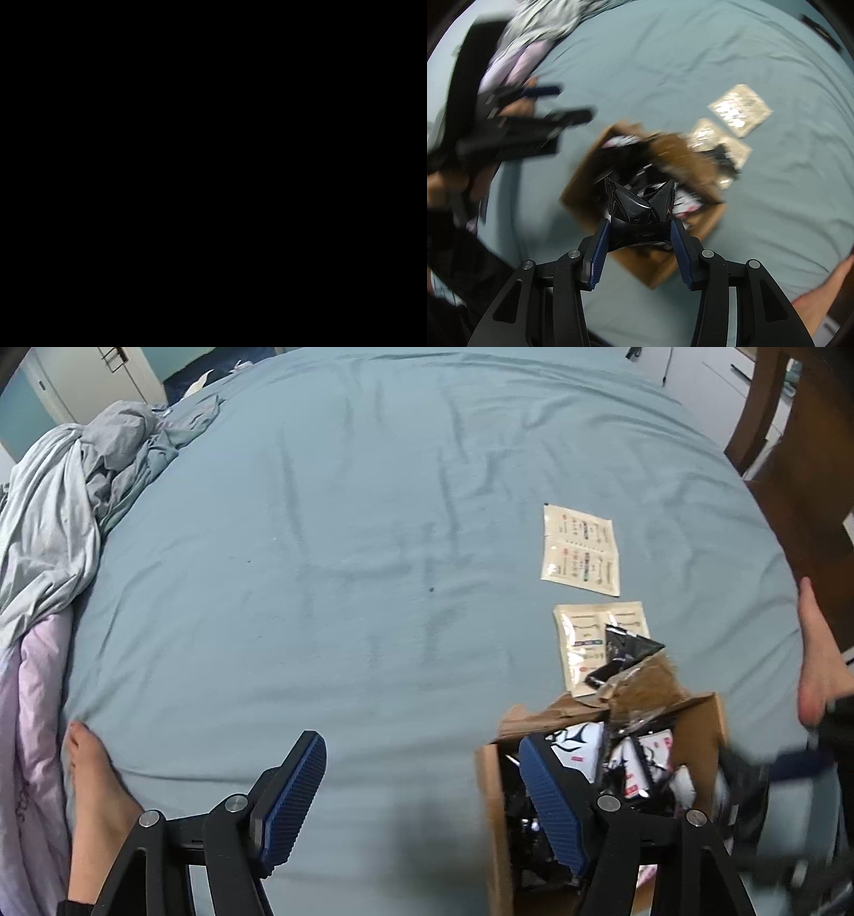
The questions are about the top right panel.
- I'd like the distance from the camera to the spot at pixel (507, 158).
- 9.3 cm
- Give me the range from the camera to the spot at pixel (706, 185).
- 16.5 cm
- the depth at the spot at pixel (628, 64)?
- 30.2 cm
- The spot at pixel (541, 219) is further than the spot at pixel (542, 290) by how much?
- 22.3 cm
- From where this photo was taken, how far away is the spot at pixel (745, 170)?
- 21.3 cm
